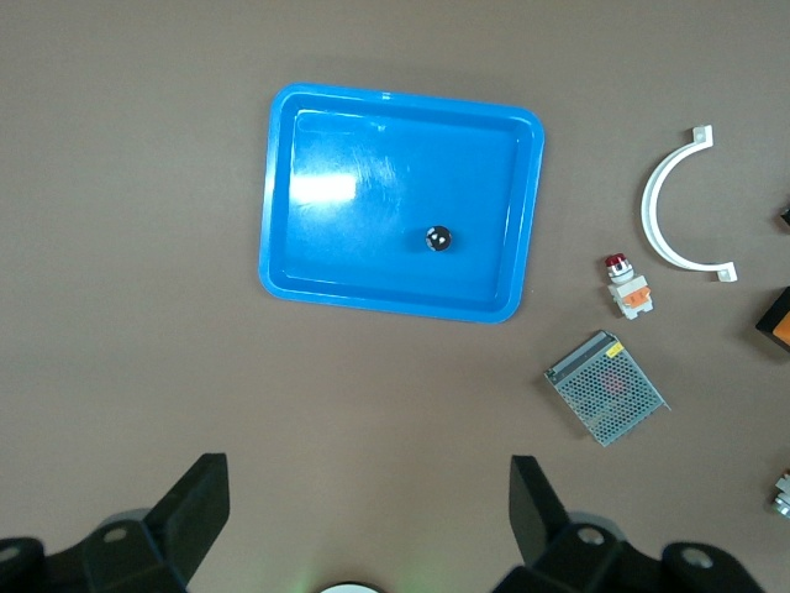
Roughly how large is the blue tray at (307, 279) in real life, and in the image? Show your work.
True size ≈ 33.3 cm
Opposite edges: (265, 188), (533, 218)
Size in pixels = √((533 - 265)² + (218 - 188)²) = 270 px
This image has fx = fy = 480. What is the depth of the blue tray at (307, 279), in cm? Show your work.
Distance = focal length · true size / size in pixels = 480 · 33.3 / 270 = 59.2 cm
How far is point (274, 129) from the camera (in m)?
0.58
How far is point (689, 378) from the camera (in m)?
0.64
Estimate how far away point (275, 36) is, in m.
0.59
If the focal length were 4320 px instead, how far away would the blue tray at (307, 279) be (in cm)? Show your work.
Distance = focal length · true size / size in pixels = 4320 · 33.3 / 270 = 532.8 cm
